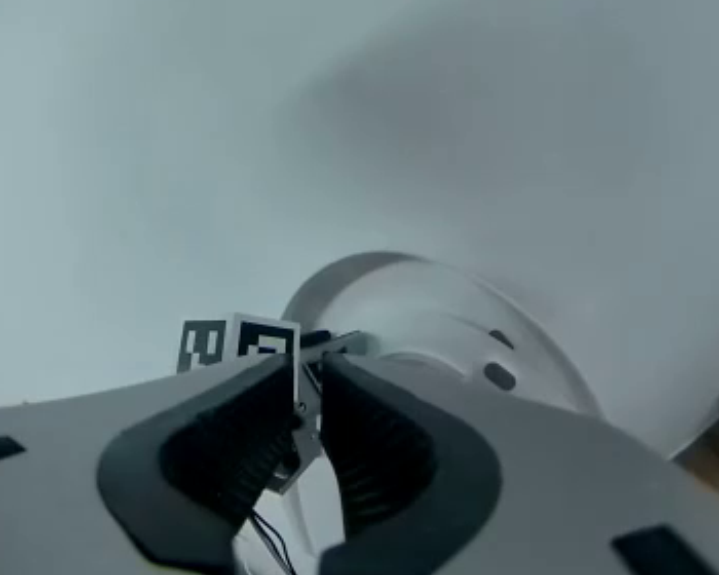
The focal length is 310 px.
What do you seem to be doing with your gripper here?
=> Reaching toward a white, rounded object
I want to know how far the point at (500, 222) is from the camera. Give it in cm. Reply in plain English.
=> The point at (500, 222) sits about 40.3 centimeters away.
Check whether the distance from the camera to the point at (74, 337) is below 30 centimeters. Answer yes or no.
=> No
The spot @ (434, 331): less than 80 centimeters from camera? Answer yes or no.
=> Yes
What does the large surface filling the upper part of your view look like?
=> A smooth, plain, pale grey-white surface
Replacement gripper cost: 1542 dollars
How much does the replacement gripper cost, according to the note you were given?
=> The replacement gripper costs 1542 dollars.
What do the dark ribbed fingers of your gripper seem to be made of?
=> They seem to be made of black rubber or flexible plastic.
